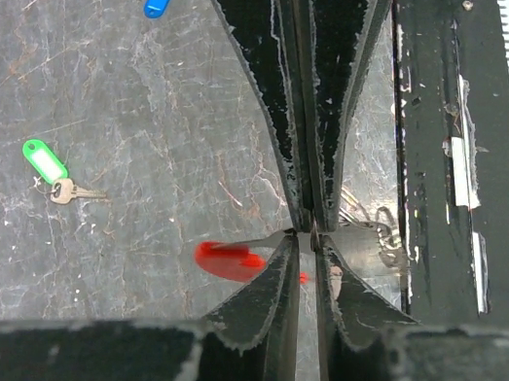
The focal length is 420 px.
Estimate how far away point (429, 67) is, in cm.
43.6
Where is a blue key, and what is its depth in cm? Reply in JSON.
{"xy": [157, 2], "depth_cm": 45.7}
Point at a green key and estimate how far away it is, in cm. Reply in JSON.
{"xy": [39, 155], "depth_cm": 39.0}
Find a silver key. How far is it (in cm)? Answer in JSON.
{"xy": [68, 190], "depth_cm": 39.9}
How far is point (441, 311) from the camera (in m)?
0.365
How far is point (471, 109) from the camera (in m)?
0.420
